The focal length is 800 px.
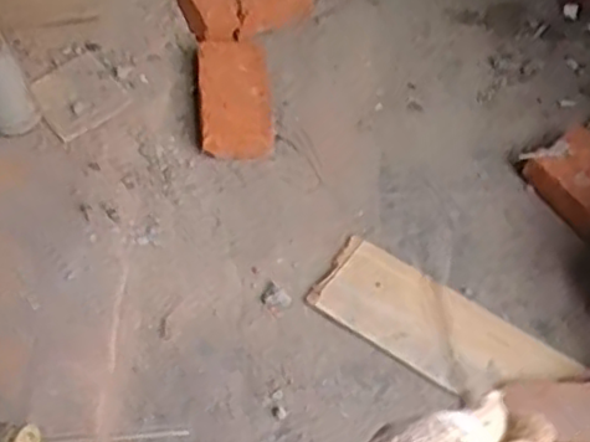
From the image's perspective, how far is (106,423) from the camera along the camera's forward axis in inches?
38.16

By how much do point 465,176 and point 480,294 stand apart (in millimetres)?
189

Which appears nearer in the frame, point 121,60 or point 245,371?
point 245,371

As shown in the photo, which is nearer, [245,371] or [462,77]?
[245,371]

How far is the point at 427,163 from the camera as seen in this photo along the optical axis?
1.182m

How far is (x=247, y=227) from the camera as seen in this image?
3.717 ft

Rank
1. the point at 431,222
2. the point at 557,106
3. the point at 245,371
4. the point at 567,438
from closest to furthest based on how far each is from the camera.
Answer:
the point at 567,438 < the point at 245,371 < the point at 431,222 < the point at 557,106

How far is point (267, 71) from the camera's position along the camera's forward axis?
50.27 inches

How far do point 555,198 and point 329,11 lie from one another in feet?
1.714

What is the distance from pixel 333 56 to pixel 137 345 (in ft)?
1.898

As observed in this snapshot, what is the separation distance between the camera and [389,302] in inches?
41.05

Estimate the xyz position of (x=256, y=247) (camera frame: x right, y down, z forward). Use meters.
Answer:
(-0.054, 0.038, 1.116)

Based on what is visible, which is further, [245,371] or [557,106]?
[557,106]

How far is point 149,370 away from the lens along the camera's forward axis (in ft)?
3.360

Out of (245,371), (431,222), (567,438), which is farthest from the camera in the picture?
(431,222)

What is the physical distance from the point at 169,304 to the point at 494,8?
0.743 metres

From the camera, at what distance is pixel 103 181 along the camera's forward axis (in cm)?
113.9

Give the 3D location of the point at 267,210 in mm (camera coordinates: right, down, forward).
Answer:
(-39, -14, 1145)

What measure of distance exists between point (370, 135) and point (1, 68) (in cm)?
52.5

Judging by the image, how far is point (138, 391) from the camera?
1003 mm

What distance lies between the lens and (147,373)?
1.022 metres

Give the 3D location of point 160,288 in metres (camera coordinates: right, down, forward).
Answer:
(-0.180, 0.092, 1.071)

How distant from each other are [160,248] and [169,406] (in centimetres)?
22.4
